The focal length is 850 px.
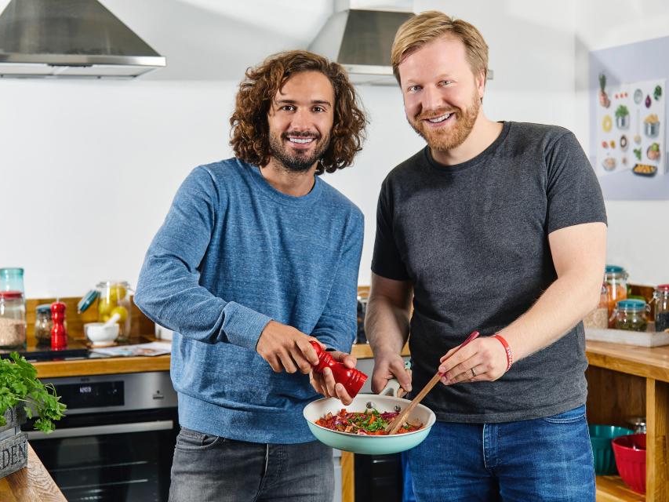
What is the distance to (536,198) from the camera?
1699 millimetres

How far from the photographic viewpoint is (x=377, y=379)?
185 centimetres

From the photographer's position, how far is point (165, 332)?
10.4 ft

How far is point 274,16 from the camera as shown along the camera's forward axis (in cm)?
356

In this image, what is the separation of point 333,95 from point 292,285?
0.45 meters

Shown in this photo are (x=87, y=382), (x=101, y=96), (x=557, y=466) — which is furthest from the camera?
(x=101, y=96)

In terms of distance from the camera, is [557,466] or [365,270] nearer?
[557,466]

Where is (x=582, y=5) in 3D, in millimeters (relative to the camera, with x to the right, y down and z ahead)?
(1115, -1103, 3840)

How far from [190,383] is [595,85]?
8.66 ft

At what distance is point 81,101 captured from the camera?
10.9 feet

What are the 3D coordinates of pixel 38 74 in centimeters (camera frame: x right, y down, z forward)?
(-108, -65, 309)

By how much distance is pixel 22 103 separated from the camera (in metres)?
3.24

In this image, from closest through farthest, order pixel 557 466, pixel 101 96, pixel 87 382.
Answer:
pixel 557 466 < pixel 87 382 < pixel 101 96

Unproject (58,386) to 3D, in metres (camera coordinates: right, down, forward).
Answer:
(-0.90, 0.44, 2.76)

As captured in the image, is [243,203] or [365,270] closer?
[243,203]

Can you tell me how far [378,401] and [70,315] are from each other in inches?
72.6

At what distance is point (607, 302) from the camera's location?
3.14m

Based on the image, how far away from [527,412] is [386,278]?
46cm

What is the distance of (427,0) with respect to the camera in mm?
3711

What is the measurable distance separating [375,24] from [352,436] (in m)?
2.13

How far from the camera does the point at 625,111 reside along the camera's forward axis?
139 inches

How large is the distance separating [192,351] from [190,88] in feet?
6.21

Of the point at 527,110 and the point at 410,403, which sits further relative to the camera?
the point at 527,110
